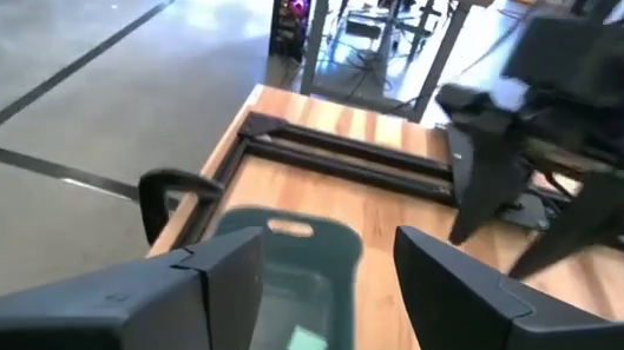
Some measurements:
Query: Report the distance the teal bin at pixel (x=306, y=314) lies ahead of the fingertips along the gripper's heading. Measure in mm. Format: JSON
Result: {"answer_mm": 221}
